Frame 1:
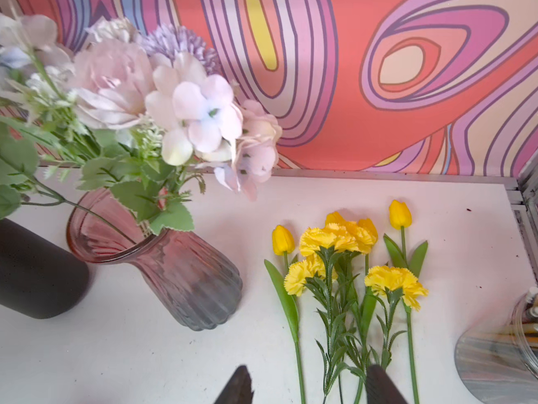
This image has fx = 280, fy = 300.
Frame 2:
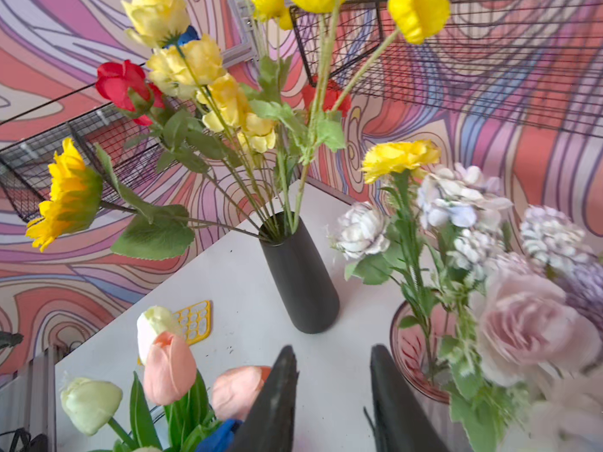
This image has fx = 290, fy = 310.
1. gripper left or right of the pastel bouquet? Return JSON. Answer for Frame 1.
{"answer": "right"}
